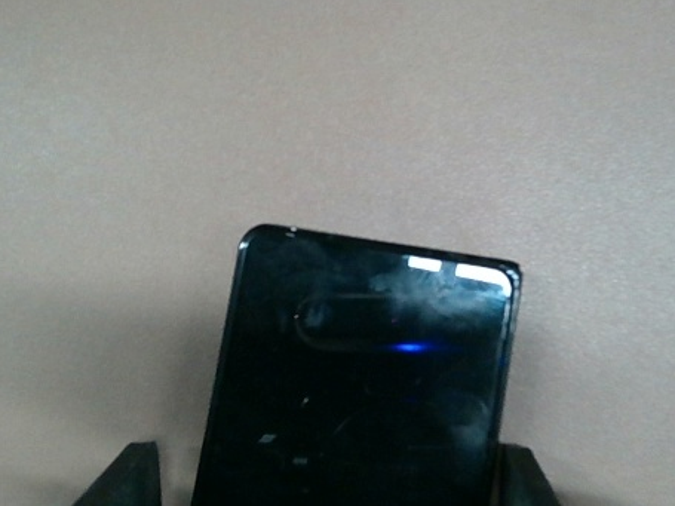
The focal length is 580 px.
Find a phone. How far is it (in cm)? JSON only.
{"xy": [349, 451], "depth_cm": 13.5}
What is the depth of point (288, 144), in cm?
16.0
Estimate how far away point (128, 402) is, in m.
0.16
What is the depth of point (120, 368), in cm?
15.9
